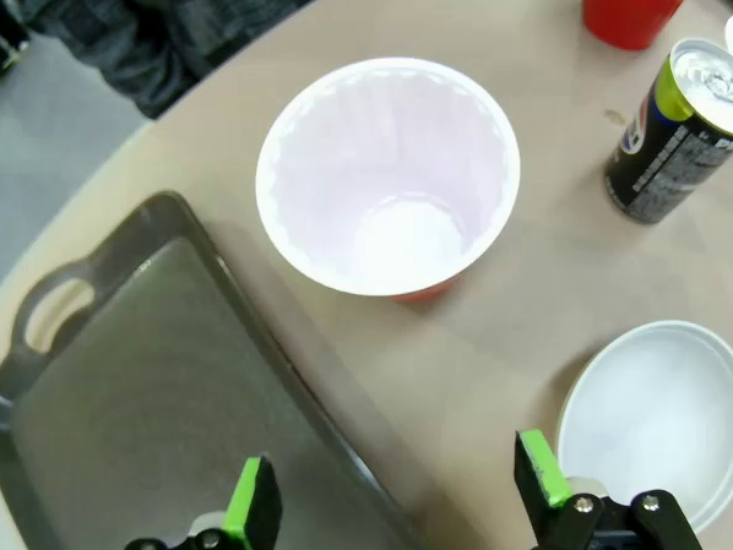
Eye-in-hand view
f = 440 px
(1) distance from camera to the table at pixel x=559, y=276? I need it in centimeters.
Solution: 25.0 cm
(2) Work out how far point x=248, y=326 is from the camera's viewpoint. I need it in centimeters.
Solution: 24.2 cm
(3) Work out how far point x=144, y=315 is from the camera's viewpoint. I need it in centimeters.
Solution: 25.6 cm
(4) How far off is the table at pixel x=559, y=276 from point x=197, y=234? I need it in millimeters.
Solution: 213 mm
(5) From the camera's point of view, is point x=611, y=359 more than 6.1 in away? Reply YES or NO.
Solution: YES
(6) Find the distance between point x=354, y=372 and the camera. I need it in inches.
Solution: 9.6 in
